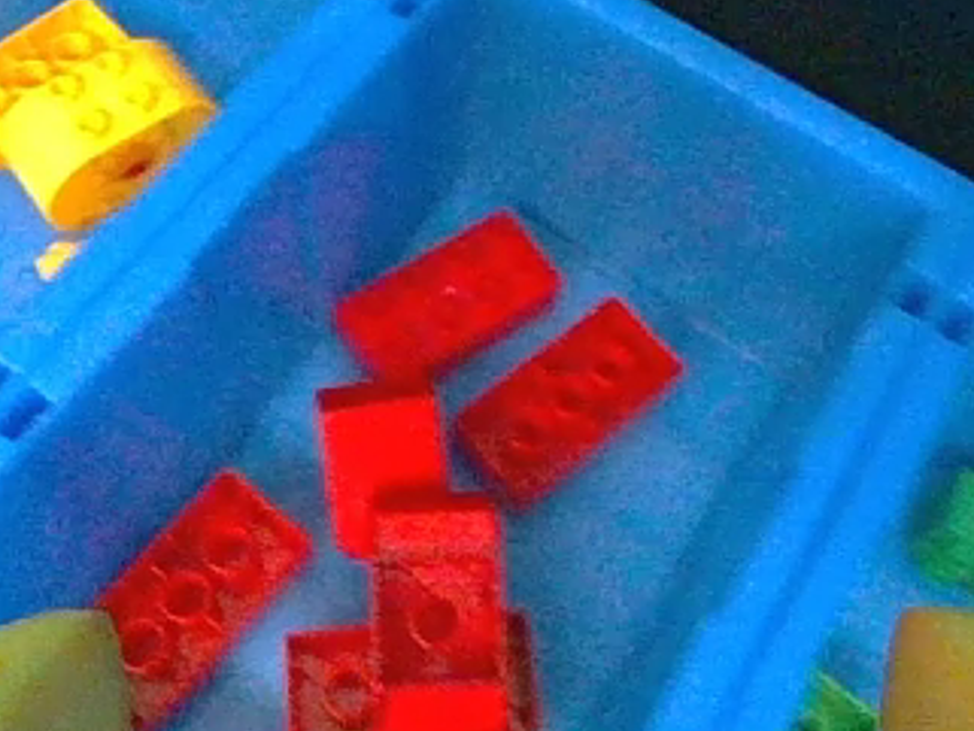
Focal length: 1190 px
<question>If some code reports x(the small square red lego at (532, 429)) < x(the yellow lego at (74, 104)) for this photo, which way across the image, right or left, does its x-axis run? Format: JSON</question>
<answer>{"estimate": "left"}</answer>
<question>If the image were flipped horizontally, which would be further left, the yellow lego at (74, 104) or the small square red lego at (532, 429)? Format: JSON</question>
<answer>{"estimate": "the small square red lego"}</answer>
